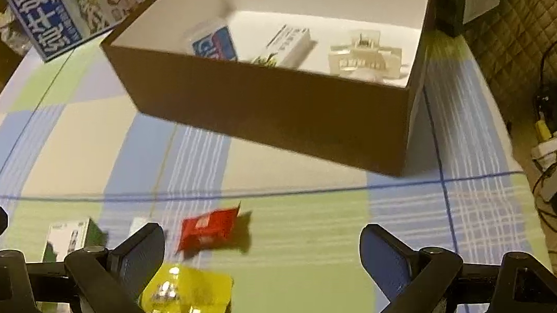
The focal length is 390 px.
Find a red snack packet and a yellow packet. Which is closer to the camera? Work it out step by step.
Red snack packet: at (212, 229), depth ~ 34.1 cm
Yellow packet: at (186, 299), depth ~ 30.9 cm
Depths: 30.9 < 34.1
Answer: yellow packet
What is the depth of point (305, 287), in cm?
31.5
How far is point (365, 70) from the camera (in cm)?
39.9
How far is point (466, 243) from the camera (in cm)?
30.2
